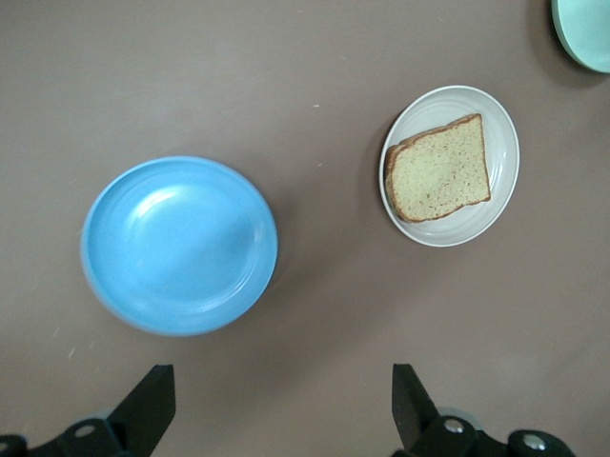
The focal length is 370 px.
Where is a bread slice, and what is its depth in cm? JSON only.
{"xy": [437, 176], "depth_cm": 45.0}
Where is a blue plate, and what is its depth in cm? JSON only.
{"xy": [178, 243], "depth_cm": 40.9}
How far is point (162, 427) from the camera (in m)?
0.139
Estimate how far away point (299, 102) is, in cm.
41.4
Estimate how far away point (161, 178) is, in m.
0.383
